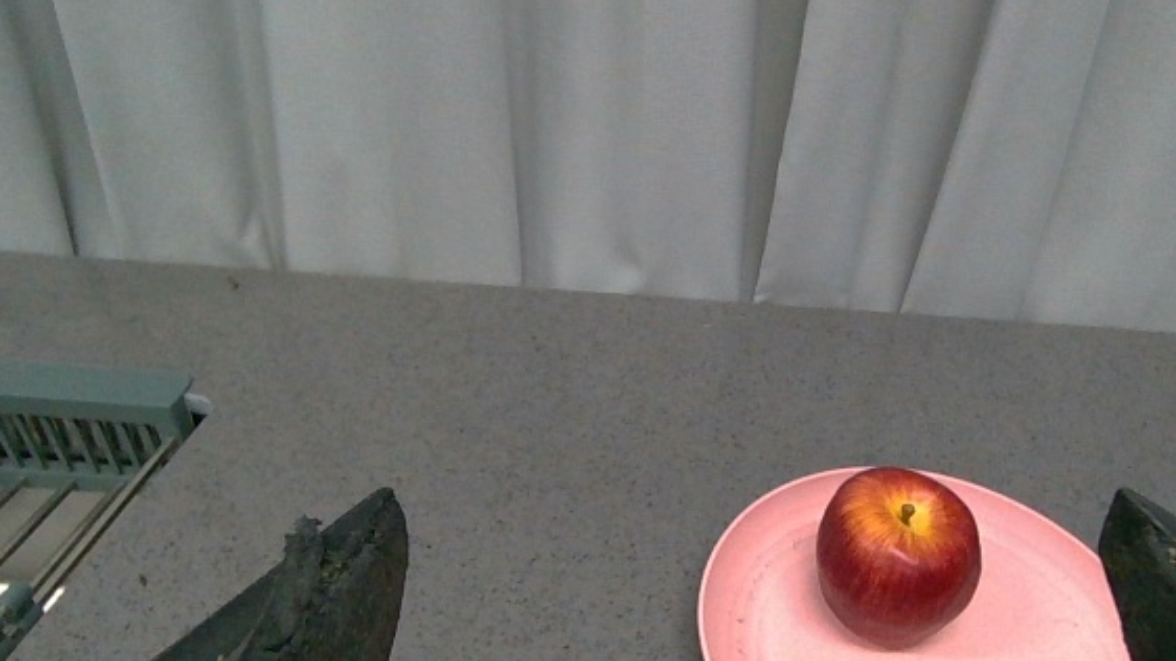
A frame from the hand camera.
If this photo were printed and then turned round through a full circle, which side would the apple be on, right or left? right
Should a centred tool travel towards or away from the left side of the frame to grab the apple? away from
